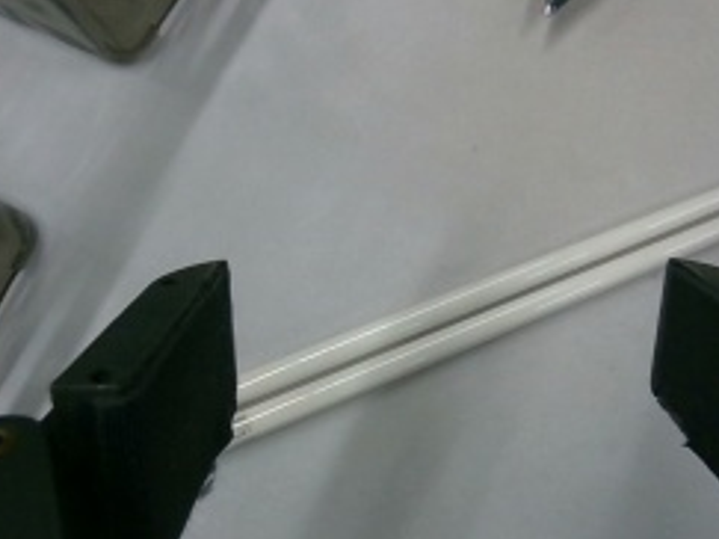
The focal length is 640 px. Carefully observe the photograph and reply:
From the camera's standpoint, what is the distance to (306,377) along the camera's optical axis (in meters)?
0.16

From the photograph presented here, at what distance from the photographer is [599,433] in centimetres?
15.1

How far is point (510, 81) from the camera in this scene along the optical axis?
17.5 cm

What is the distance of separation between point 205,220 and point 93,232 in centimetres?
3.2

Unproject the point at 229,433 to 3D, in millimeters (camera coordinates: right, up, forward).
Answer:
(-19, -24, 96)

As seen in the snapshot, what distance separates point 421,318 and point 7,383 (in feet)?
0.36

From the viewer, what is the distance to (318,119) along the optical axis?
0.589 ft

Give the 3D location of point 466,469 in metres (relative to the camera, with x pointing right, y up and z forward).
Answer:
(0.026, -0.048, 0.154)

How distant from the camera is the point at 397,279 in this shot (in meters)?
0.17

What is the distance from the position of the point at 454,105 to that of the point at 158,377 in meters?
0.13

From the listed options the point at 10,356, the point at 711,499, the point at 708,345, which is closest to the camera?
the point at 708,345

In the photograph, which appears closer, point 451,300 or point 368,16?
point 451,300

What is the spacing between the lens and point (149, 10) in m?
0.18

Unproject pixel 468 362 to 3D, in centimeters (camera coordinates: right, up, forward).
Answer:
(2.7, -2.3, 15.9)

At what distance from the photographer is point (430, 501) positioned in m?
0.15

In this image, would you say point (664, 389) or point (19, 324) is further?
point (19, 324)

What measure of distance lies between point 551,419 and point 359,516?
0.05 m

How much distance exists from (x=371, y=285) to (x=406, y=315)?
0.47 inches

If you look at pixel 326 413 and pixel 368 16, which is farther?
pixel 368 16

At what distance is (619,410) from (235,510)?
9.6 centimetres

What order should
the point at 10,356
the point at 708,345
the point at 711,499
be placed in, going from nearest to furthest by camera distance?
the point at 708,345
the point at 711,499
the point at 10,356

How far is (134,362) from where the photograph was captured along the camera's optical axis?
71 mm

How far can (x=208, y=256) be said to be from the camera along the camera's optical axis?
174mm
